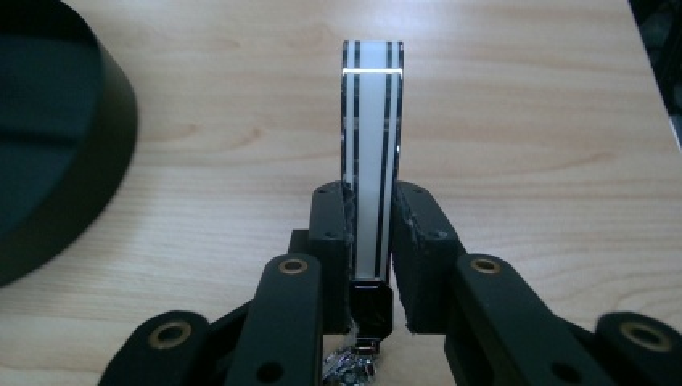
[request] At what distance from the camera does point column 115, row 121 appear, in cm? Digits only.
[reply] 15
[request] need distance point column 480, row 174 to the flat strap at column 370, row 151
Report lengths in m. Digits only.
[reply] 0.10
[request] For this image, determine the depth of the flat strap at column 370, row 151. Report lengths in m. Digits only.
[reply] 0.09
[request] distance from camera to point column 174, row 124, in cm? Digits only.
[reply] 18
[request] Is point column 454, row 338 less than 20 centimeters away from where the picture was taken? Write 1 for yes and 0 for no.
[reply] 1
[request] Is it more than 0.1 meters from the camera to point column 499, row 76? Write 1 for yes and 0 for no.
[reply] 1
